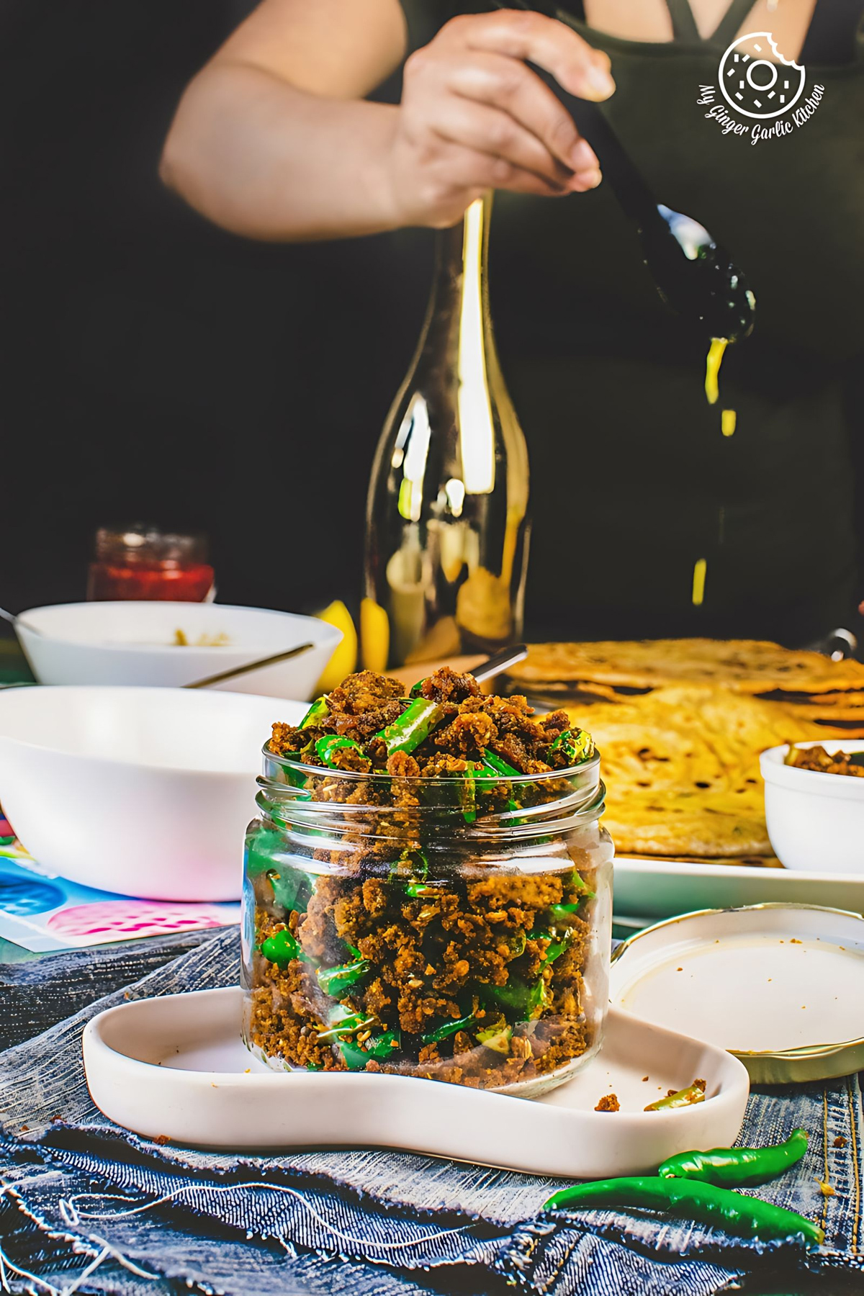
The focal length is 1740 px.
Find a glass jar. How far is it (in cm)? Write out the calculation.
Pixel: (429, 924)
Endpoints: (245, 911), (608, 934)
Size in pixels = sqrt((608 - 245)^2 + (934 - 911)^2) = 364 px
Real size ≈ 9.3 cm
Depth = focal length * real size / size in pixels = 1740 * 9.3 / 364 = 44.5 cm
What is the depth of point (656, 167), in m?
0.774
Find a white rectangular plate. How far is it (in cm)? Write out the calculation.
Pixel: (405, 1112)
Endpoints: (88, 1076), (741, 1117)
Size in pixels = sqrt((741 - 88)^2 + (1117 - 1076)^2) = 654 px
Real size ≈ 16.0 cm
Depth = focal length * real size / size in pixels = 1740 * 16.0 / 654 = 42.6 cm
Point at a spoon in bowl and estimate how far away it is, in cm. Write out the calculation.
Pixel: (250, 667)
Endpoints: (183, 687), (314, 646)
Size in pixels = sqrt((314 - 183)^2 + (687 - 646)^2) = 137 px
Real size ≈ 5.9 cm
Depth = focal length * real size / size in pixels = 1740 * 5.9 / 137 = 74.9 cm
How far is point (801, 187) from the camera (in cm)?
78.0
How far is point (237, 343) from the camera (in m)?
0.805
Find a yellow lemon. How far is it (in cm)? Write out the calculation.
Pixel: (341, 649)
Endpoints: (335, 687), (343, 604)
Size in pixels = sqrt((343 - 335)^2 + (687 - 604)^2) = 83 px
Real size ≈ 3.8 cm
Depth = focal length * real size / size in pixels = 1740 * 3.8 / 83 = 79.7 cm
